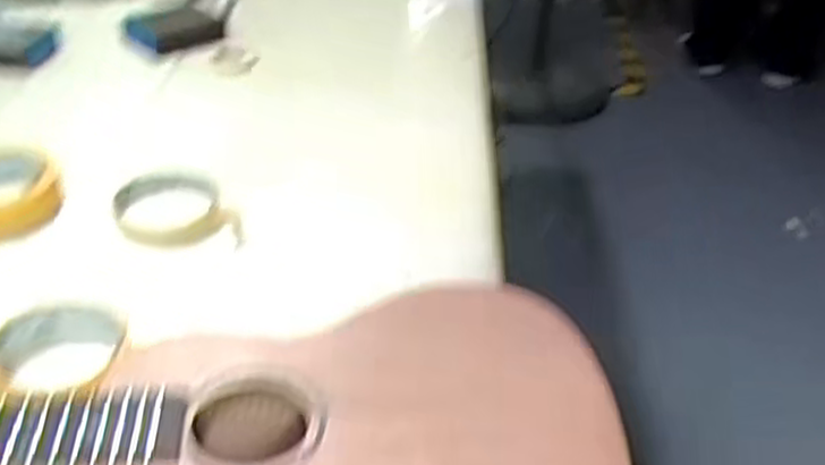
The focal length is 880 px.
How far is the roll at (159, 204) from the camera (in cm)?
70.7
